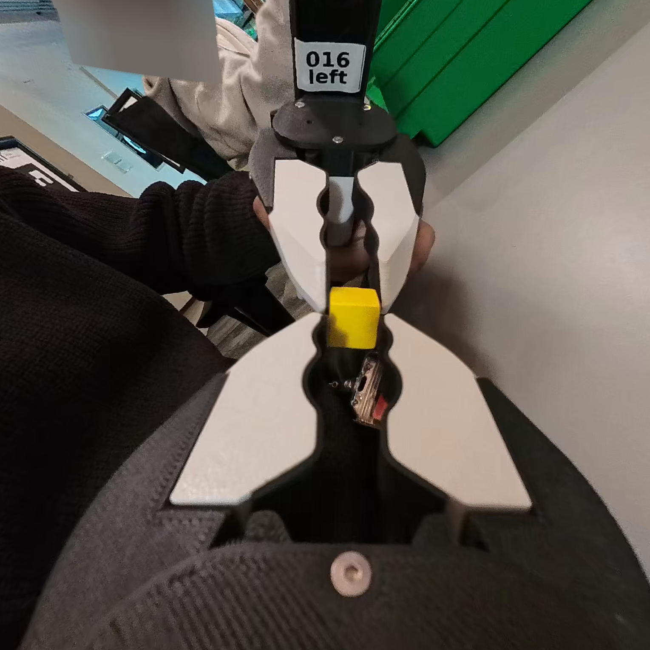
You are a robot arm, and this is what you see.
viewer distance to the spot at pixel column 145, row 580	5 cm
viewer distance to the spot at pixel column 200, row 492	7 cm
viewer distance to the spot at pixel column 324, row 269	15 cm
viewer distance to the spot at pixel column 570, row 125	22 cm
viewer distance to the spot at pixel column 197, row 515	6 cm
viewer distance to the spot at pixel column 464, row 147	30 cm
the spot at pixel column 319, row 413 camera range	8 cm
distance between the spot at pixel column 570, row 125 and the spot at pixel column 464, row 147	10 cm
